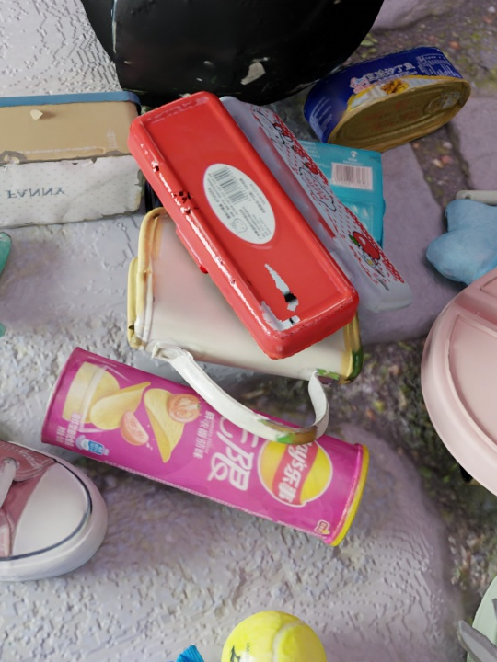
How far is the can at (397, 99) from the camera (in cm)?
73.1
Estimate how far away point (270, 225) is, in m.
0.562
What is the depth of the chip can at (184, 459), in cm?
56.9
